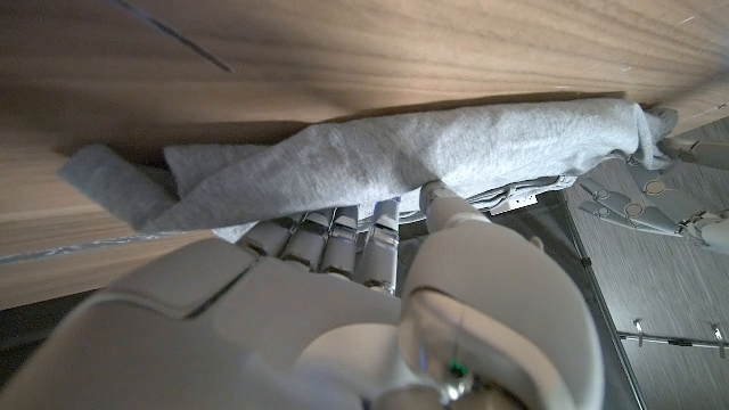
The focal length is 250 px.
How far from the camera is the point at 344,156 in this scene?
10.3 cm

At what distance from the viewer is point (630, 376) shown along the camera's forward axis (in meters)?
0.782

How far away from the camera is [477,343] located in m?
0.048

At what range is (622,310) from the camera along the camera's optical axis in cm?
148.4

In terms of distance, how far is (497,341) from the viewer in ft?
0.156

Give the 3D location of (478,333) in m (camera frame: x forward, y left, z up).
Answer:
(0.048, -0.023, -0.021)

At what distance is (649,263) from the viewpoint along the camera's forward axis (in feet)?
4.745

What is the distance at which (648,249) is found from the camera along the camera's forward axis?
57.45 inches

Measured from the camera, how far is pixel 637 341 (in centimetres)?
143.8

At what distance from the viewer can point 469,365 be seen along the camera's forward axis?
48 mm

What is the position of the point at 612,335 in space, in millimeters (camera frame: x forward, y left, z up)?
(827, -826, -376)
